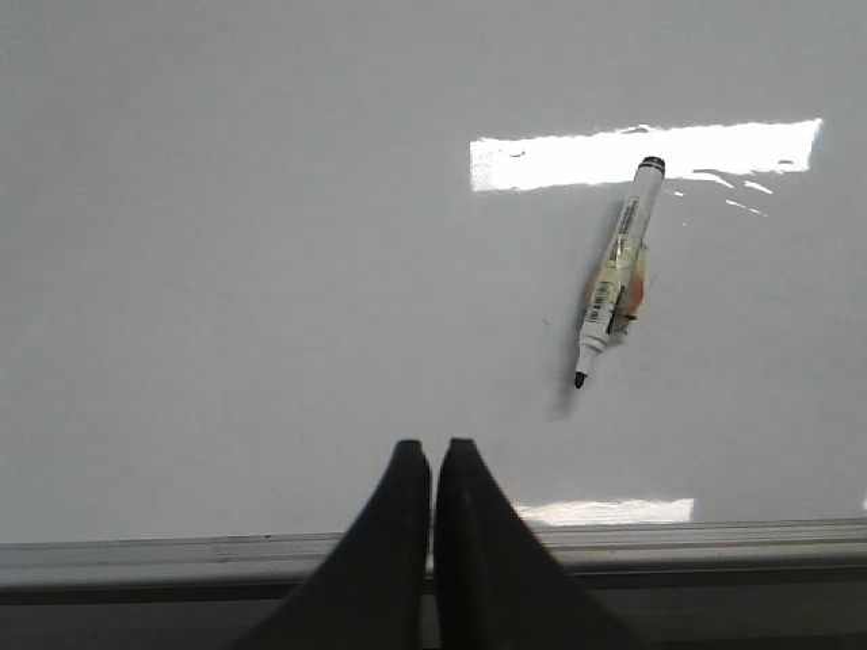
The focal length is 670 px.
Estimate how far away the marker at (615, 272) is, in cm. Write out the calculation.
Physical size ≈ 2.5 cm
Endpoints: (597, 268), (641, 278)
Apparent size = √((641 - 597)² + (278 - 268)²) = 45 px
Distance from the camera = focal length × physical size / apparent size = 670 × 2.5 / 45 = 37.2 cm
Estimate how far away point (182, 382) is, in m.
0.342
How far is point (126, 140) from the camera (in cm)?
39.2
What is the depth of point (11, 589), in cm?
30.4
